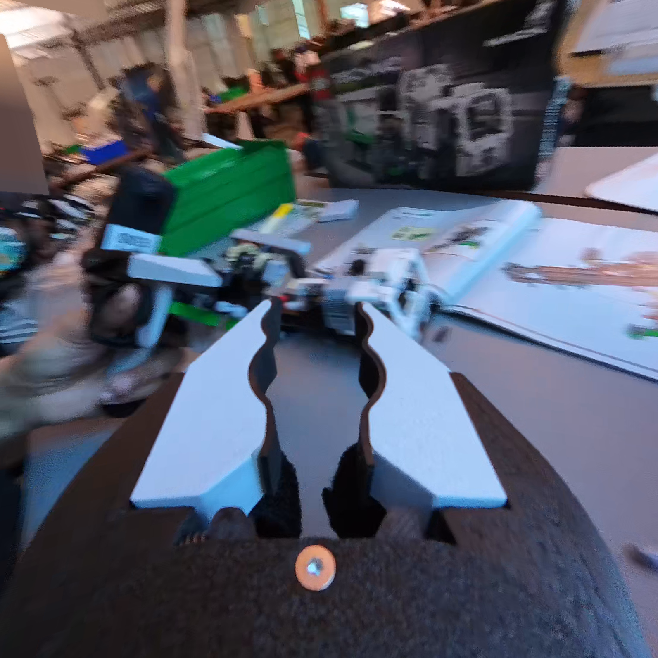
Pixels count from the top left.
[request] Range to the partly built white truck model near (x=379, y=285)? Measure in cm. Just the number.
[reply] 24.5
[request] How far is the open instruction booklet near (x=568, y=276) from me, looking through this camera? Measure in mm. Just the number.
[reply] 289
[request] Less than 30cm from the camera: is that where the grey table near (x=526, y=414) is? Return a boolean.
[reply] true
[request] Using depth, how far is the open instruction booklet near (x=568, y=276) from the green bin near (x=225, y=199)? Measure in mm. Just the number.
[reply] 504
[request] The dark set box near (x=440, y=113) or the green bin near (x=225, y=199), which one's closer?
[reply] dark set box
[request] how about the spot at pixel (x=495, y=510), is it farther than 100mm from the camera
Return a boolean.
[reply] false
